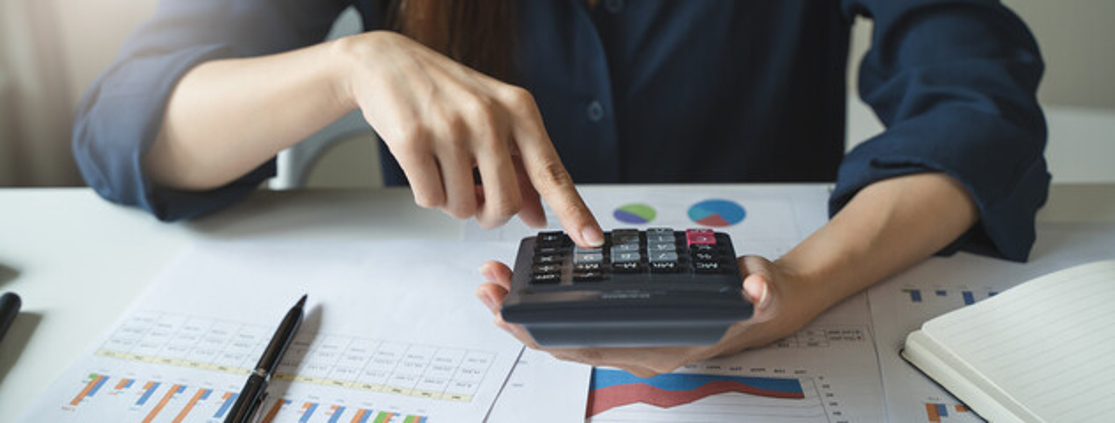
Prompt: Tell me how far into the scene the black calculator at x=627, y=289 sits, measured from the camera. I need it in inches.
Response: 20.6 inches

